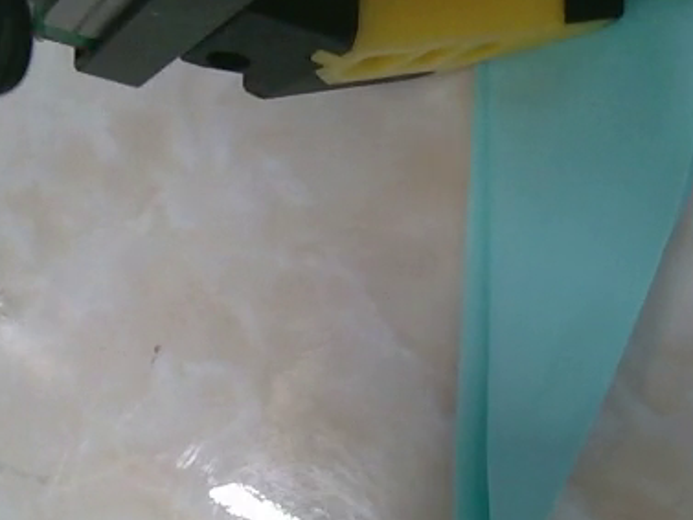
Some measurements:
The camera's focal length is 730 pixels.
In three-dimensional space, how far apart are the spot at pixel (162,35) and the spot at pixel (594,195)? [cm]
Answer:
Between the spot at pixel (162,35) and the spot at pixel (594,195), the distance is 8.0 cm.
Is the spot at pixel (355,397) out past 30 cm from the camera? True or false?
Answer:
false
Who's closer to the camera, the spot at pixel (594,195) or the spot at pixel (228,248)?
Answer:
In this photo, of the spot at pixel (594,195) and the spot at pixel (228,248), the one closer to the camera is the spot at pixel (594,195).
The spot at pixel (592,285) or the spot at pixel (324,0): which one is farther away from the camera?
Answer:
Out of the spot at pixel (592,285) and the spot at pixel (324,0), the one further from the camera is the spot at pixel (592,285).
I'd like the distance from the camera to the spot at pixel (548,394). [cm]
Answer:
From the lens, the spot at pixel (548,394) is about 12.8 cm away.
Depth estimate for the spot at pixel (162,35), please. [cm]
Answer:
In this image, the depth of the spot at pixel (162,35) is roughly 8.8 cm.
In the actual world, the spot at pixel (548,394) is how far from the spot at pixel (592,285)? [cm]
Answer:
Going straight from the spot at pixel (548,394) to the spot at pixel (592,285) covers 2.1 cm.
